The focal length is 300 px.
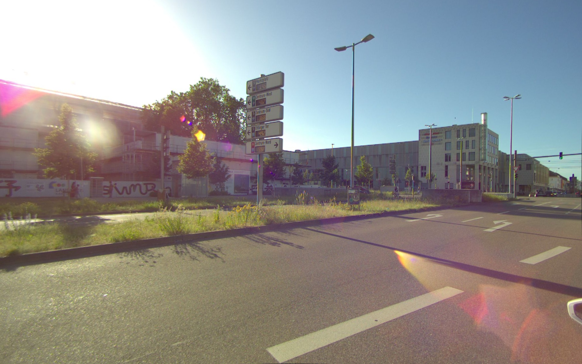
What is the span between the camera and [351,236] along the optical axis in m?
7.91

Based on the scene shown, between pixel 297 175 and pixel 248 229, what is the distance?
49554mm

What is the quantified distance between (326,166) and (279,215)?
28592 millimetres

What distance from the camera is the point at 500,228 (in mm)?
10154

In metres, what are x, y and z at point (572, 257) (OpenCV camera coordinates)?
(5.87, 1.48, 6.27)

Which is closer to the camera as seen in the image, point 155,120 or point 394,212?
point 394,212

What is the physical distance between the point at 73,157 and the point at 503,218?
24.3 metres

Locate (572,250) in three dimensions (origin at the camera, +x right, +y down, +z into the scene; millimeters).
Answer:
(6584, 1501, 7026)

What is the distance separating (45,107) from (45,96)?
2314 mm

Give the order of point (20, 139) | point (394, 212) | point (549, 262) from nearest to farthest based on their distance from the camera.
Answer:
point (549, 262), point (394, 212), point (20, 139)

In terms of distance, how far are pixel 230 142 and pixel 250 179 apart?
7.45 metres

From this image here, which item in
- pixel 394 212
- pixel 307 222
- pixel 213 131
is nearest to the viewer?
pixel 307 222

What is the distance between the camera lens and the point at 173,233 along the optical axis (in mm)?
7084

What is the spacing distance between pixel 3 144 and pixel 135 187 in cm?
1739

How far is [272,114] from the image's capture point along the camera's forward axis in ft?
35.6

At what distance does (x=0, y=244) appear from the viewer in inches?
218

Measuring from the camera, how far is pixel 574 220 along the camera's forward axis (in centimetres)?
1313

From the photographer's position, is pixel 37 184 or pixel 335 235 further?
pixel 37 184

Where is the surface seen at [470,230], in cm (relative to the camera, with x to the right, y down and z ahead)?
(561, 141, 944)

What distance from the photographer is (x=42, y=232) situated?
6883mm

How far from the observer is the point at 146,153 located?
148 feet

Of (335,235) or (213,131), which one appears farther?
(213,131)

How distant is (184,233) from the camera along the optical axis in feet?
23.8
